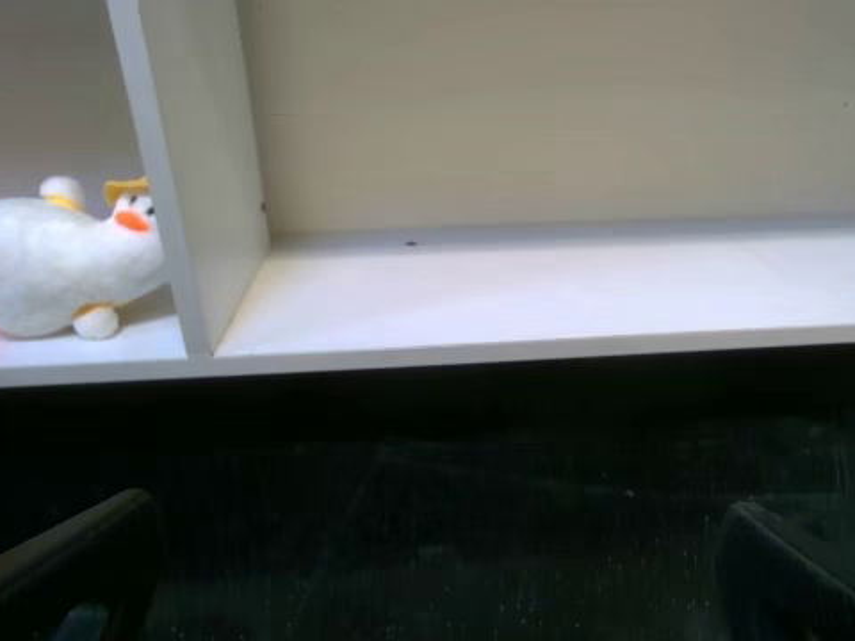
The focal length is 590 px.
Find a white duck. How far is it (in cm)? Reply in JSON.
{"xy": [52, 264], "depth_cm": 30.1}
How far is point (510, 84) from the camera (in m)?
0.439
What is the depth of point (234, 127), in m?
0.374
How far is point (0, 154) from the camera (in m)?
0.424
